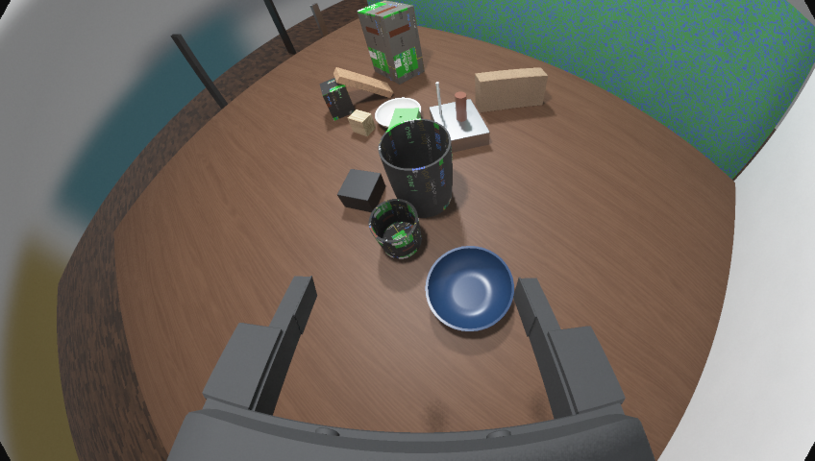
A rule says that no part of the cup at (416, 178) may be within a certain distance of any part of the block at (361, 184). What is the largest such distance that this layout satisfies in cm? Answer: 2
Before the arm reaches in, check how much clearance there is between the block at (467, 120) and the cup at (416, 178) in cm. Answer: 5
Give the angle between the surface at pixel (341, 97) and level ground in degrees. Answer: 90
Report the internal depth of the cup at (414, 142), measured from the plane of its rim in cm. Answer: 11
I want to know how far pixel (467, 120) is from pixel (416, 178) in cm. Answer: 21
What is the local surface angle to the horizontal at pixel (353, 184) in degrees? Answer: 0
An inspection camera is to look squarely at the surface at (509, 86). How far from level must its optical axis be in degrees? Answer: 0
